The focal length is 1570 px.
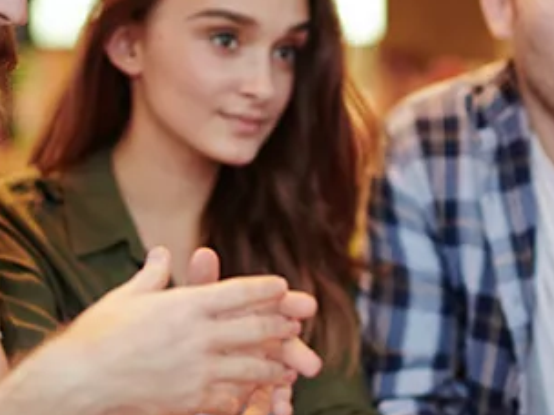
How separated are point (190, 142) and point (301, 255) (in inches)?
9.8

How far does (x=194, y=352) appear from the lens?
1.33 meters

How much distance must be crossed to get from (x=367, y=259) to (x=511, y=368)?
29 centimetres

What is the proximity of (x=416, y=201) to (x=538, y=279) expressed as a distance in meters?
0.23

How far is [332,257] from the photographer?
98.4 inches

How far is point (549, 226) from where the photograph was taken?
254cm

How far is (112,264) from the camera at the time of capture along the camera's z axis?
93.9 inches

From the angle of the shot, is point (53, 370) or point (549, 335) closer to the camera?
point (53, 370)

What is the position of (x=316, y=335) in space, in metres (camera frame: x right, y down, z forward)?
(0.06, 0.19, 2.37)

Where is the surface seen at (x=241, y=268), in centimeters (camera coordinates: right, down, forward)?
(-6, 10, 248)

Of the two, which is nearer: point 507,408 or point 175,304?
point 175,304

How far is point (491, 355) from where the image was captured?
2458mm

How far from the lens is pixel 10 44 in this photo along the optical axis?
70.7 inches

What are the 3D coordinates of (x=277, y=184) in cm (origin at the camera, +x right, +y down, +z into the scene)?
(0, -4, 254)

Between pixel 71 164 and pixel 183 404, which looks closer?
pixel 183 404

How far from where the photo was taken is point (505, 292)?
2.48 metres

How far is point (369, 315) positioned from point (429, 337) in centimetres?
10

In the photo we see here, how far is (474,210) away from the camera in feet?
8.35

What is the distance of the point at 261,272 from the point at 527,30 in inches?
22.4

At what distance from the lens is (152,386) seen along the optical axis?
1331 millimetres

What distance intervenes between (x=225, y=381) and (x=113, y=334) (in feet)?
0.34
